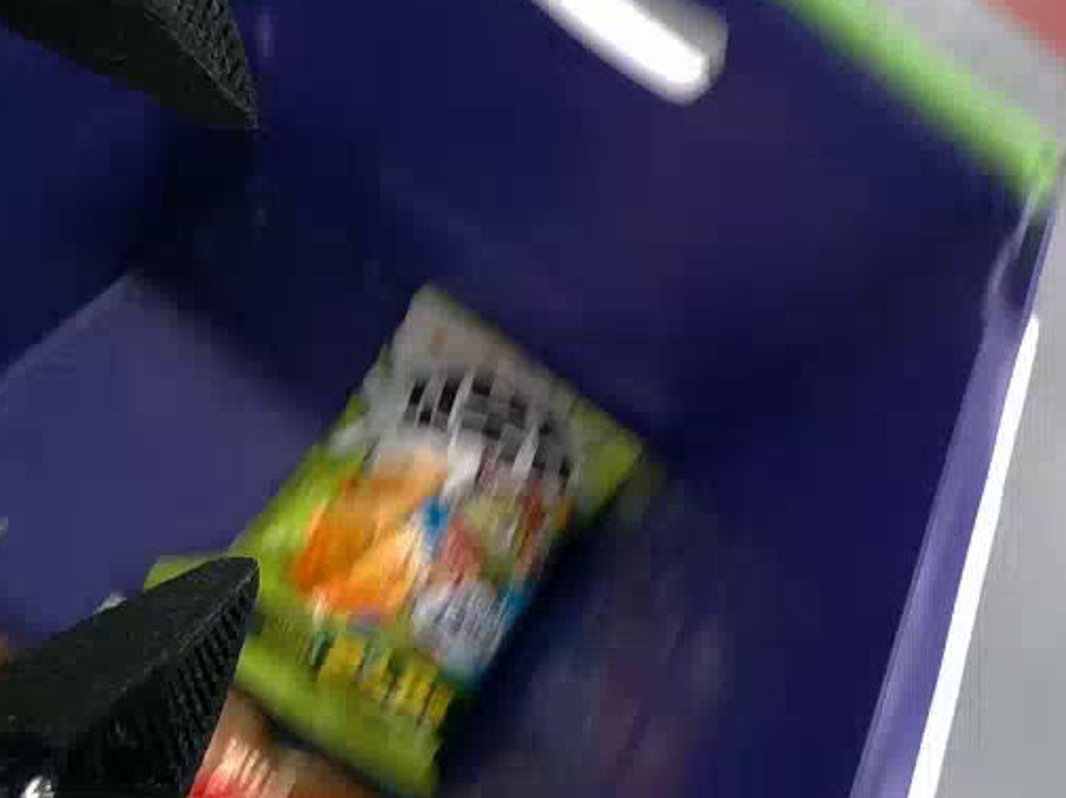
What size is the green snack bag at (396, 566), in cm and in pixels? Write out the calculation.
Actual size ≈ 21.3 cm
Opposite edges: (296, 729), (524, 359)
Apparent size = √((524 - 296)² + (729 - 359)²) = 435 px
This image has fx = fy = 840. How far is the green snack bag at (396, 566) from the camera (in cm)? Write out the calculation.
Distance from the camera = focal length × actual size / apparent size = 840 × 21.3 / 435 = 41.1 cm
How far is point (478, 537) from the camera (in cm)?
42.4
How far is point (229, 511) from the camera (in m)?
0.433
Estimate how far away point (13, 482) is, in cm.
40.2
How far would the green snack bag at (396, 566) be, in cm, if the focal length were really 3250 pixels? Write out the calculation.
Distance from the camera = focal length × actual size / apparent size = 3250 × 21.3 / 435 = 159.1 cm
